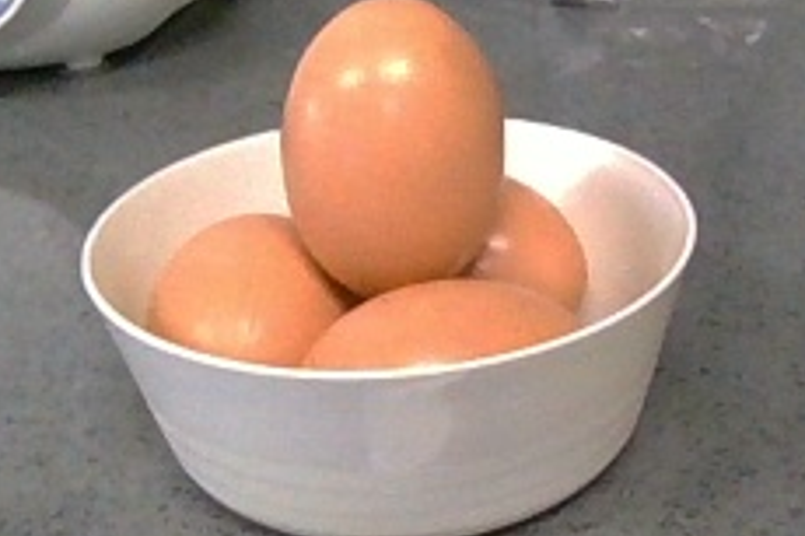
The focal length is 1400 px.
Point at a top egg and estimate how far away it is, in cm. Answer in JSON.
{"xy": [390, 138], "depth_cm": 25.0}
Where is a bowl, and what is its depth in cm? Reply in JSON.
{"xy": [383, 457], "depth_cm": 23.5}
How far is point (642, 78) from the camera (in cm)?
48.9
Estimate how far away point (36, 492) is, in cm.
27.6
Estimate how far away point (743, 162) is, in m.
0.421
